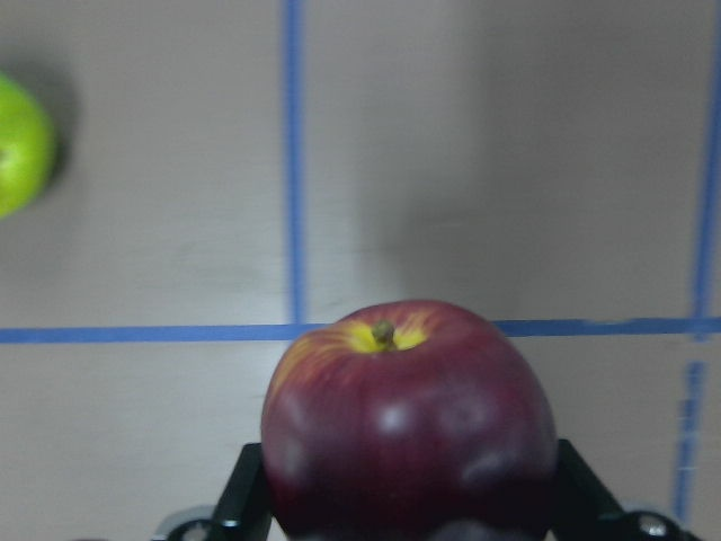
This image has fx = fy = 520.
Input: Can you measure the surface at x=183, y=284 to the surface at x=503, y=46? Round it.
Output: approx. 23 cm
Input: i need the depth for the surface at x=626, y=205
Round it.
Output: approx. 30 cm
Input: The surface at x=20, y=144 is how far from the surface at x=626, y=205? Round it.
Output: approx. 34 cm
